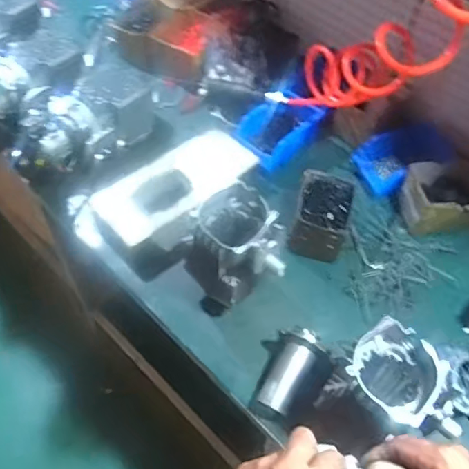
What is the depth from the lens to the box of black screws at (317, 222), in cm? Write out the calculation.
Edge pixels: (332, 174), (312, 260)
Actual span parallel to the image plane ≈ 16.8 cm
Apparent span = √((332 - 312)² + (260 - 174)²) = 88 px
Focal length ≈ 500 px
Distance from the camera = focal length · actual span / apparent span = 500 · 16.8 / 88 = 95.5 cm
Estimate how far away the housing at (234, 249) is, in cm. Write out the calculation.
Edge pixels: (189, 274), (278, 212)
Actual span parallel to the image plane ≈ 18.3 cm
Apparent span = √((278 - 189)² + (274 - 212)²) = 108 px
Distance from the camera = focal length · actual span / apparent span = 500 · 18.3 / 108 = 84.7 cm
